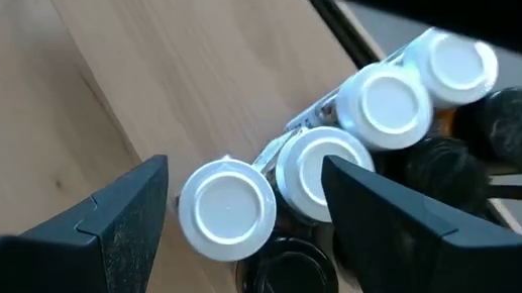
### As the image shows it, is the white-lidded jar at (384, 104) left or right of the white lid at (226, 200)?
right

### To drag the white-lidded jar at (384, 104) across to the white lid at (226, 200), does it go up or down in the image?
down

